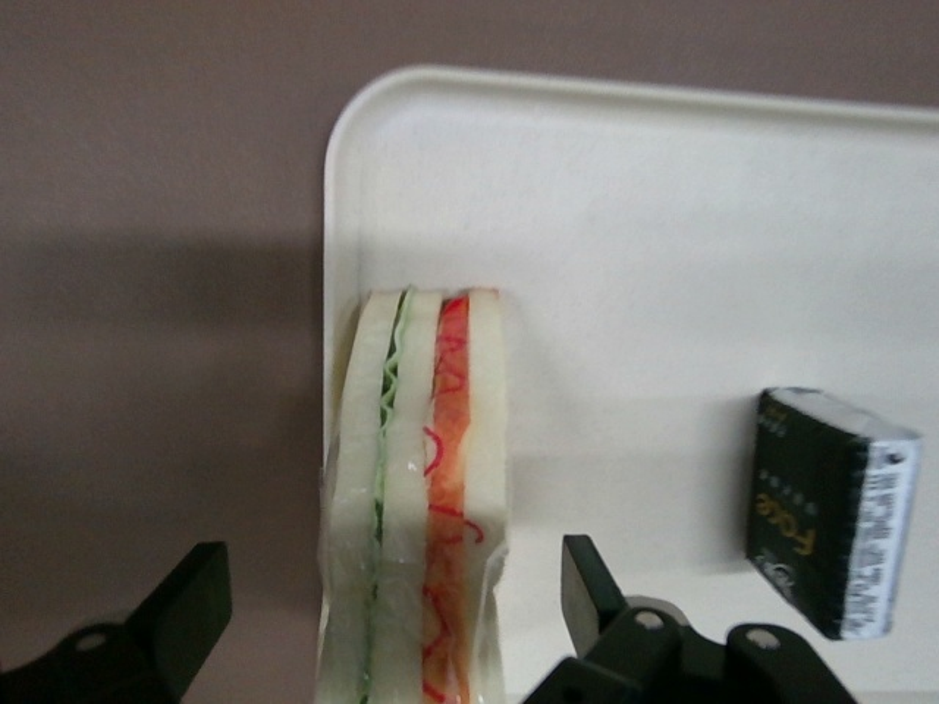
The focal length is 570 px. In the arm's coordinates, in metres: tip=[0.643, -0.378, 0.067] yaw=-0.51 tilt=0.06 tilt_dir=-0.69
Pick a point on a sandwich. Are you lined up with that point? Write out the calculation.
Sandwich: at (426, 500)
Spot straight below the gripper: (431, 541)
Offset right in the picture ≈ -0.001 m
Offset up in the picture ≈ 0.024 m
Picture right, in the arm's axes = (cos(yaw), sin(yaw)) = (cos(-0.51), sin(-0.51)) = (0.873, -0.488)
Picture up, in the arm's axes = (-sin(yaw), cos(yaw)) = (0.488, 0.873)
Move = offset right × picture right + offset up × picture up = -0.001 × (0.873, -0.488) + 0.024 × (0.488, 0.873) = (0.011, 0.021) m
New position = tip + move = (0.643, -0.378) + (0.011, 0.021) = (0.654, -0.357) m
Length of the move = √(0.011² + 0.021²) = 0.024 m
Lined up (within 0.02 m)? 0.024 ≥ 0.02, so no
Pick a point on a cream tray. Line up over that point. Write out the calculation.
Cream tray: at (660, 264)
Spot straight below the gripper: (431, 541)
Offset right in the picture ≈ 0.086 m
Offset up in the picture ≈ 0.077 m
Picture right, in the arm's axes = (cos(yaw), sin(yaw)) = (cos(-0.51), sin(-0.51)) = (0.873, -0.488)
Picture up, in the arm's axes = (-sin(yaw), cos(yaw)) = (0.488, 0.873)
Move = offset right × picture right + offset up × picture up = 0.086 × (0.873, -0.488) + 0.077 × (0.488, 0.873) = (0.113, 0.025) m
New position = tip + move = (0.643, -0.378) + (0.113, 0.025) = (0.756, -0.353) m
Length of the move = √(0.113² + 0.025²) = 0.116 m
Lined up to begin with (within 0.02 m)? 0.116 ≥ 0.02, so no
